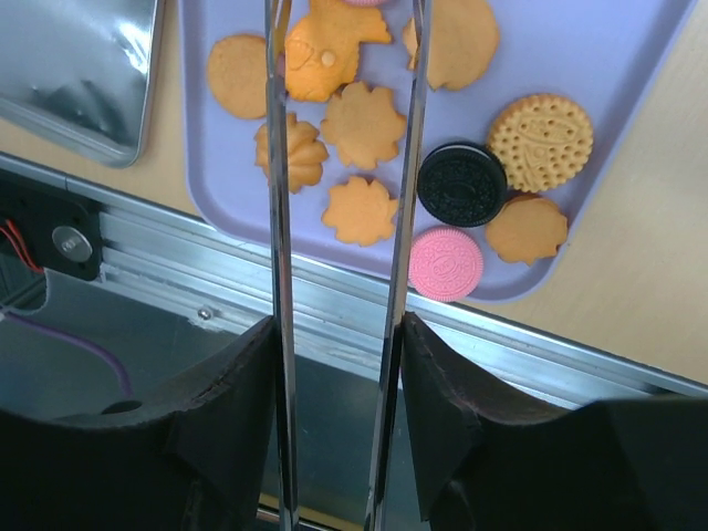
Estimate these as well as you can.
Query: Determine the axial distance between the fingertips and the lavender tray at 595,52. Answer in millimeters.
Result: around 119 mm
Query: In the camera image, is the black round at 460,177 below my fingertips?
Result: no
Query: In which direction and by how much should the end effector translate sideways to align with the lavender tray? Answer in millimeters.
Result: 114 mm to the right
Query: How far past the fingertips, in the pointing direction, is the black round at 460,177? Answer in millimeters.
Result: around 94 mm
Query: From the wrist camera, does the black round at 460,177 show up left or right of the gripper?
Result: right
